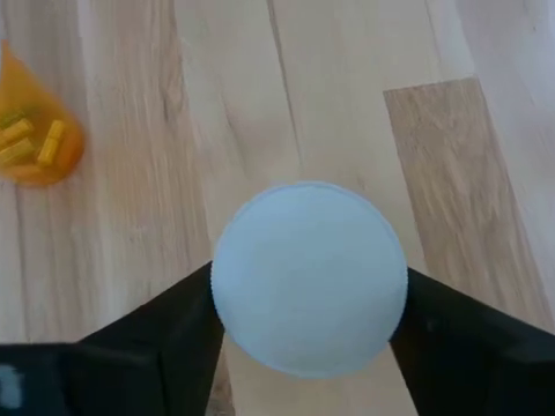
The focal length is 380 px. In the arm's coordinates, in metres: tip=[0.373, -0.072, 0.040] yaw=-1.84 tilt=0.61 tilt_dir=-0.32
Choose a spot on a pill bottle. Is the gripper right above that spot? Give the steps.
Pill bottle: pixel (309, 277)
Going straight down, the gripper lands at: (306, 276)
Offset right in the image: about -0.003 m
Offset up in the image: about -0.002 m
Image right, in the arm's axes = (cos(yaw), sin(yaw)) = (cos(-1.84), sin(-1.84)) = (-0.266, -0.964)
Image up, in the arm's axes = (-sin(yaw), cos(yaw)) = (0.964, -0.266)
Move = offset right * image right + offset up * image up = -0.003 * (-0.266, -0.964) + (-0.002) * (0.964, -0.266) = (-0.001, 0.003) m
New position = tip + move = (0.373, -0.072) + (-0.001, 0.003) = (0.372, -0.069) m
Length of the move = sqrt((-0.001)^2 + 0.003^2) = 0.003 m
Lined up (within 0.02 m)? 0.003 < 0.02, so yes
